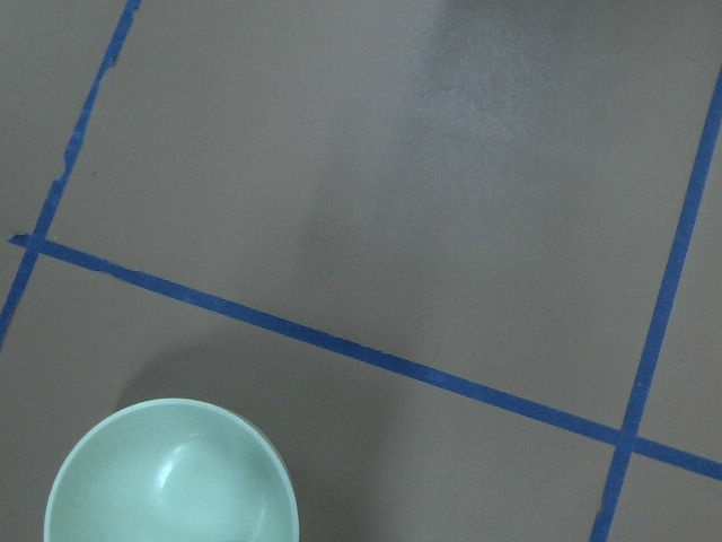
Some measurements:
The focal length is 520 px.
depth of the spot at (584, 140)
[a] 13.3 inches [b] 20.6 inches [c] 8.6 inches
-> a
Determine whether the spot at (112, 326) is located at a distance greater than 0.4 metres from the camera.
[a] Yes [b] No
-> b
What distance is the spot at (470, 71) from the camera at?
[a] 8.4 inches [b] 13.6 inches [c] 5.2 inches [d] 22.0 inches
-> b
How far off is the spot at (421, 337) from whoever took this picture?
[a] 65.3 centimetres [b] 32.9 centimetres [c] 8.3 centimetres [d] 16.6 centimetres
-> b
